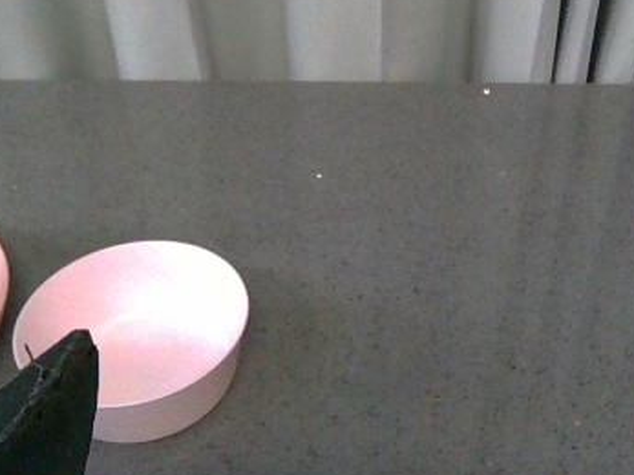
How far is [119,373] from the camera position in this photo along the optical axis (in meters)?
0.410

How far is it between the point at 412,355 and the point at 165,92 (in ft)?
1.394

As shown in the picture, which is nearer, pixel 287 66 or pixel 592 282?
pixel 592 282

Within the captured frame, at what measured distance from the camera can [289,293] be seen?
46.5 cm

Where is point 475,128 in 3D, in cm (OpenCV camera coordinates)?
(14.4, -9.8, 64.9)

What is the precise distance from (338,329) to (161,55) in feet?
1.350

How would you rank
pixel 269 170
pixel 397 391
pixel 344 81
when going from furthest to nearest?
pixel 344 81 → pixel 269 170 → pixel 397 391

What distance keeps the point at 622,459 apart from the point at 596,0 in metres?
0.429

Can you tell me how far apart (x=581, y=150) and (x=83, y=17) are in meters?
0.506

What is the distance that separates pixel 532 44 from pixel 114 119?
39.1 cm

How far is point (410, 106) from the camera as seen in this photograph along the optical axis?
0.689 meters

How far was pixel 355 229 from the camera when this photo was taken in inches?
20.43

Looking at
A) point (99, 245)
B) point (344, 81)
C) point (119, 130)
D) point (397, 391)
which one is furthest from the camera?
point (344, 81)

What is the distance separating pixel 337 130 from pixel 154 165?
0.164 meters

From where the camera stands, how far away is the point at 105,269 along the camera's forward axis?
436 mm

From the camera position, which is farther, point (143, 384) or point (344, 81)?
point (344, 81)

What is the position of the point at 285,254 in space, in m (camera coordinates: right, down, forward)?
(-0.021, 0.011, 0.497)

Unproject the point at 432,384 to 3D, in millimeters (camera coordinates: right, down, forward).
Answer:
(63, 80, 401)

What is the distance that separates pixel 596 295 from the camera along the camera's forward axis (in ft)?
1.503

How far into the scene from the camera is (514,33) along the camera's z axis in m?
0.657

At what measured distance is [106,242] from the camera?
20.24 inches

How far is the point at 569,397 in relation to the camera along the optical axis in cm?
39.2

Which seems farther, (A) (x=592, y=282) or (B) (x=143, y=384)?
(A) (x=592, y=282)
